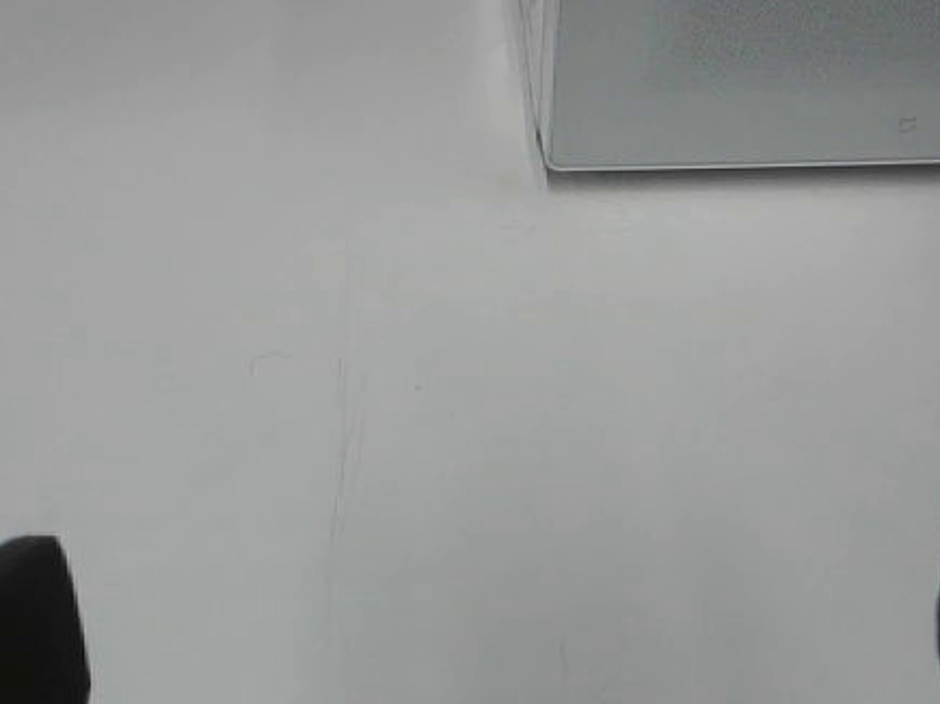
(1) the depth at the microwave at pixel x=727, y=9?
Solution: It's 47.7 cm away.
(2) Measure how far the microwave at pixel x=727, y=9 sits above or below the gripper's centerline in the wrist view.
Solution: 3.6 cm up in the tool frame.
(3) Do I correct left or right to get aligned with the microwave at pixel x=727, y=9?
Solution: From what I can see, right.
